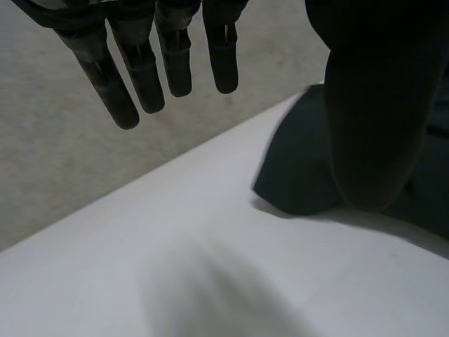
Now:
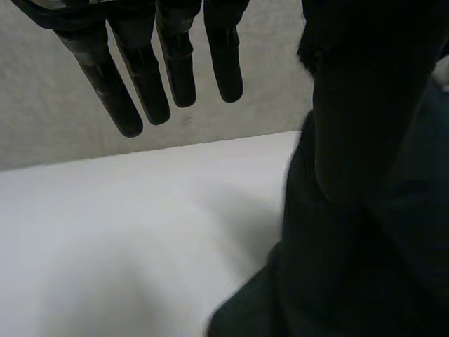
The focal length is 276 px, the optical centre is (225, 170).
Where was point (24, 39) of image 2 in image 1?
[68, 79]
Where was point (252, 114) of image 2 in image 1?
[288, 71]
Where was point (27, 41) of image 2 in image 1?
[70, 80]
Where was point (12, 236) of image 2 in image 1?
[127, 249]
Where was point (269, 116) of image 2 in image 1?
[306, 68]
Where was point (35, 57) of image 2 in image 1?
[81, 92]
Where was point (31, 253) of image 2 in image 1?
[149, 256]
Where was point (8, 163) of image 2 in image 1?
[92, 195]
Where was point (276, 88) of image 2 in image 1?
[304, 36]
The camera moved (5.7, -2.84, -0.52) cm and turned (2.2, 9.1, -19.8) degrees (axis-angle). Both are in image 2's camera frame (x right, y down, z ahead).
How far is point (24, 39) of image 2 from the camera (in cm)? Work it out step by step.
In image 1: (68, 79)
Lens distortion: small
Without the rotation = (68, 79) rotated by (-2.2, -9.1, 19.8) degrees = (52, 23)
Shift in x = 52 - 24 = 28 px
Pixels from centre = 52 - 225 = -173 px
Depth = (focal length * move right - pixels from centre * move ahead) / shift = (276 * 5.7 - (-173) * (-0.52)) / 28 = (1573.2 - 89.96) / 28 = 1483.24 / 28 = 53.0 cm
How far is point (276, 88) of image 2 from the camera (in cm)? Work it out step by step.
In image 1: (304, 36)
Lens distortion: small
Without the rotation = (304, 36) rotated by (-2.2, -9.1, 19.8) degrees = (294, 79)
Shift in x = 294 - 276 = 18 px
Pixels from centre = 294 - 225 = 69 px
Depth = (focal length * move right - pixels from centre * move ahead) / shift = (276 * 5.7 - 69 * (-0.52)) / 18 = (1573.2 - (-35.88)) / 18 = 1609.08 / 18 = 89.4 cm
